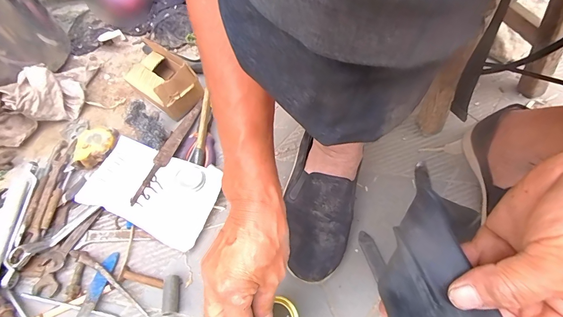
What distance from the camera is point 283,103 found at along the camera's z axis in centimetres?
18.1

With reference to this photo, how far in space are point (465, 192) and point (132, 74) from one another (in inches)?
23.65

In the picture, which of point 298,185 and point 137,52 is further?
point 137,52

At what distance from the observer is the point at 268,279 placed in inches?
10.65

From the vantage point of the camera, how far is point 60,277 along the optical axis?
422mm

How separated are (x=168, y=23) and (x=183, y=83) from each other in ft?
0.799

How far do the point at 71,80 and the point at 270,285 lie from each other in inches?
22.34

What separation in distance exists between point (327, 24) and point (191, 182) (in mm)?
394

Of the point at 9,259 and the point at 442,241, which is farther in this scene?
the point at 9,259

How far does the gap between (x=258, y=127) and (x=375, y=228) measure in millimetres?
260

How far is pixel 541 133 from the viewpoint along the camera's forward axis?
366 millimetres

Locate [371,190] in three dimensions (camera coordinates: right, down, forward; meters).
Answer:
(0.140, 0.049, 0.482)

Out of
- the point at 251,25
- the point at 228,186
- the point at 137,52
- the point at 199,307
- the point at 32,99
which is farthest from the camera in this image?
the point at 137,52

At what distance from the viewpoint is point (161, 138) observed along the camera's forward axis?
1.658 feet

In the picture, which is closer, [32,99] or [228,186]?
[228,186]

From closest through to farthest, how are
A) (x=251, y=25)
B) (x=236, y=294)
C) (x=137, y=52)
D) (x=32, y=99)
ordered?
1. (x=251, y=25)
2. (x=236, y=294)
3. (x=32, y=99)
4. (x=137, y=52)

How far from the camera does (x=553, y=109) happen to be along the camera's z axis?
1.207 ft

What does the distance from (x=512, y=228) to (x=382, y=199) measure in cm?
28.2

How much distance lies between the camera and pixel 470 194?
469 millimetres

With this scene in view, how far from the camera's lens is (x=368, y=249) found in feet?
1.404

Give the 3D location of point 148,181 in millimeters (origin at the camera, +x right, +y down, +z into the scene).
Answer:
(-197, 35, 463)

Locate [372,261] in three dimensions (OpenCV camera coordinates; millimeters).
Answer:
(123, 139, 423)

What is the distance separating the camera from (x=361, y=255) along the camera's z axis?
1.413 feet
